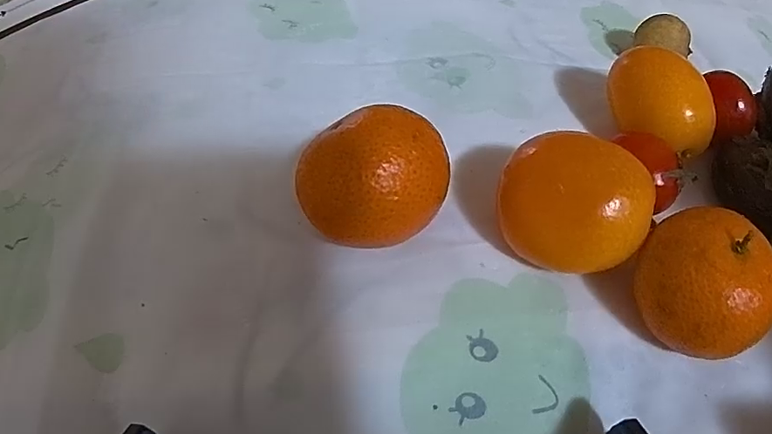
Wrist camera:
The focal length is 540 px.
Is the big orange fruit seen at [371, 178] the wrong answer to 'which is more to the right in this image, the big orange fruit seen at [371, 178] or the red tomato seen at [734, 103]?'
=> Yes
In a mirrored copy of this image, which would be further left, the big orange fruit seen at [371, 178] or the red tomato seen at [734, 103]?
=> The red tomato
